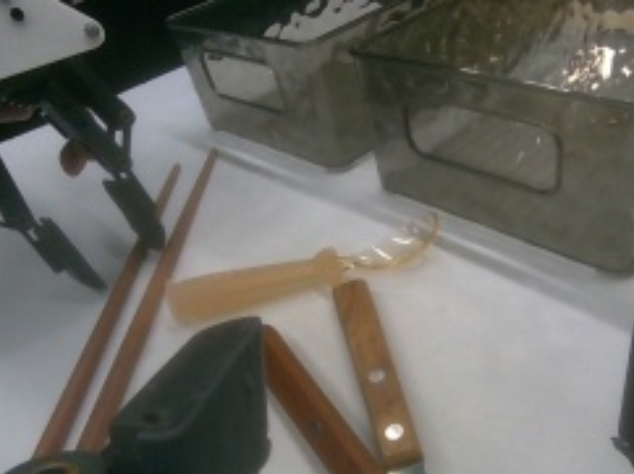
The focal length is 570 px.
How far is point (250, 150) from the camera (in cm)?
38.5
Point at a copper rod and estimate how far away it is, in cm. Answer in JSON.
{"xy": [56, 436], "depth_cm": 22.4}
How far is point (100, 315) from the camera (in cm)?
27.5
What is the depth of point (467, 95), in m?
0.236
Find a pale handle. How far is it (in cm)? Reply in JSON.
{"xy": [205, 297], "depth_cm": 25.9}
